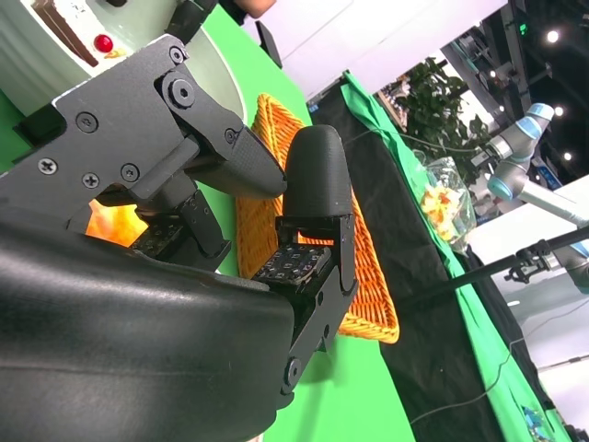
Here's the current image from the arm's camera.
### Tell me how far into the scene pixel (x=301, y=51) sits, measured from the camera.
About 2.556 meters

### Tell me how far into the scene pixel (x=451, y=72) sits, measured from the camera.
About 4.971 meters

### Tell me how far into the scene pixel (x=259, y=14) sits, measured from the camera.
About 1.010 meters

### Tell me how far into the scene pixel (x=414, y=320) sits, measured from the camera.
About 0.862 meters

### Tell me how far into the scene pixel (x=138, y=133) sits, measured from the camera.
About 0.069 meters

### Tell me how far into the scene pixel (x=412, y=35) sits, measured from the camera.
About 2.616 meters

